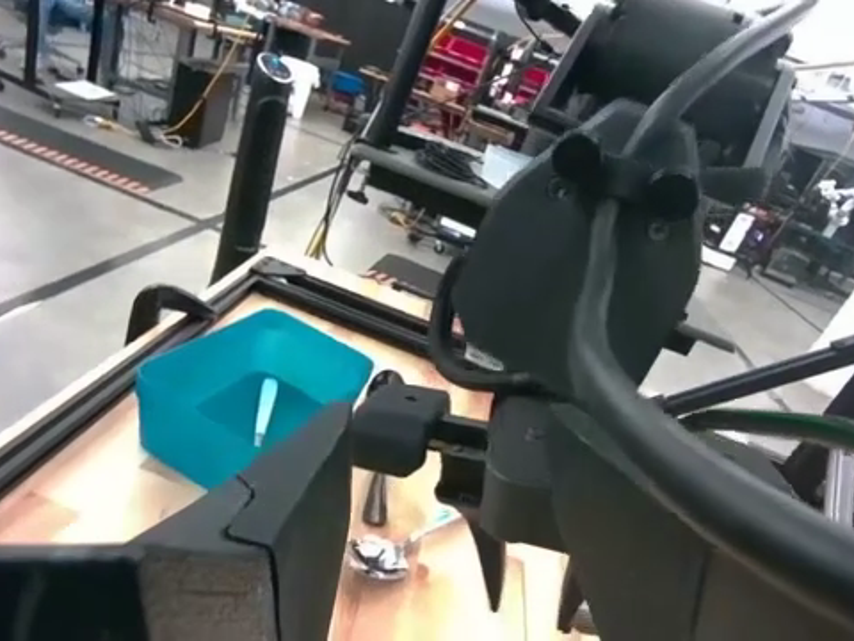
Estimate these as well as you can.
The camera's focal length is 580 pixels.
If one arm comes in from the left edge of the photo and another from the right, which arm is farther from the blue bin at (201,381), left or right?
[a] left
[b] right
b
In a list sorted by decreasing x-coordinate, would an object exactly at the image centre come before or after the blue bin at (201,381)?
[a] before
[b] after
a
